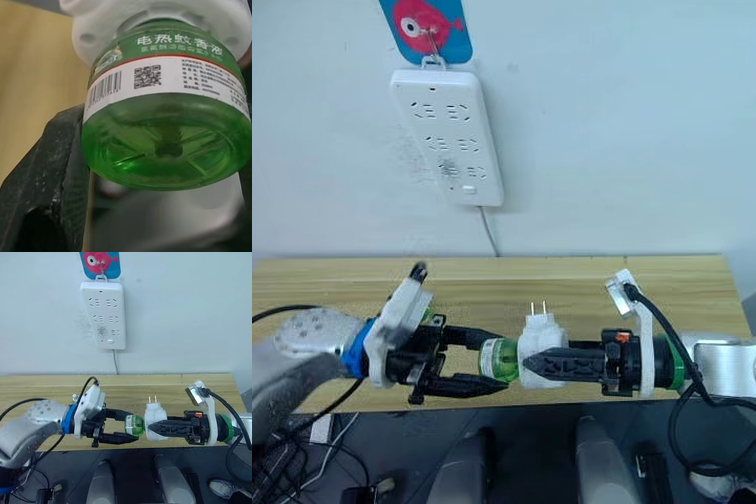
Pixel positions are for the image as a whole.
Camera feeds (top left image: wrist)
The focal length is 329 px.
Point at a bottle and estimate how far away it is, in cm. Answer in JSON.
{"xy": [166, 115], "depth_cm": 6.5}
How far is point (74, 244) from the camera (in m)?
0.067
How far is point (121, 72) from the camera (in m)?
0.071
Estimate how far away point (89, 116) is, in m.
0.072
